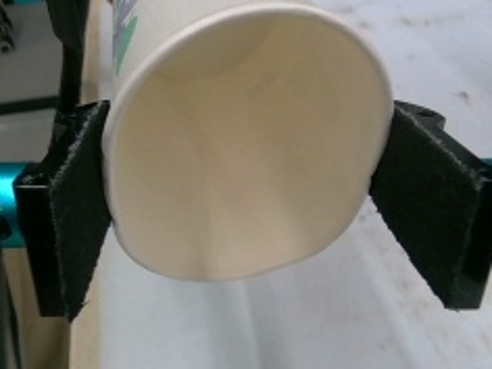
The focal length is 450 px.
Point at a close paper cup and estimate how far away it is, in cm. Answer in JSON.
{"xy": [247, 130], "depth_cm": 13.4}
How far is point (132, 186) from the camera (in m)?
0.102
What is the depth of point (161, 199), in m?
0.109
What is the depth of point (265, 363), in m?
0.191
